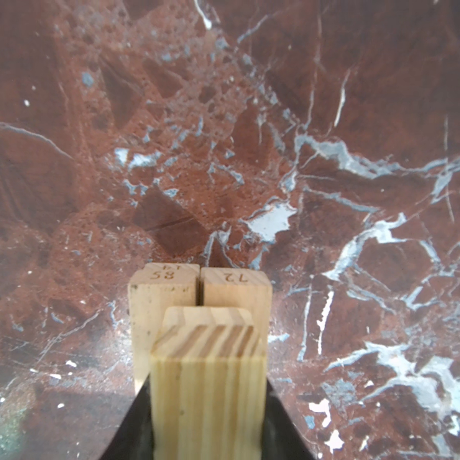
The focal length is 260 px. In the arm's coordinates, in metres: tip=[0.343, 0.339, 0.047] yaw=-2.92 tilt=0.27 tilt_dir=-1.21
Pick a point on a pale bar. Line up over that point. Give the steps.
Pale bar: pixel (207, 374)
Going straight down, the gripper lands at: (200, 379)
Error right in the image ≈ 0.003 m
Error up in the image ≈ 0.022 m
Image right, in the arm's axes = (cos(yaw), sin(yaw)) = (cos(-2.92), sin(-2.92)) = (-0.976, -0.220)
Image up, in the arm's axes = (-sin(yaw), cos(yaw)) = (0.220, -0.976)
Move = error right · image right + error up · image up = 0.003 · (-0.976, -0.220) + 0.022 · (0.220, -0.976) = (0.002, -0.022) m
New position = tip + move = (0.343, 0.339) + (0.002, -0.022) = (0.345, 0.317) m
Length of the move = √(0.002² + (-0.022)²) = 0.022 m
Lined up before moving (within 0.02 m)? 0.022 ≥ 0.02, so no
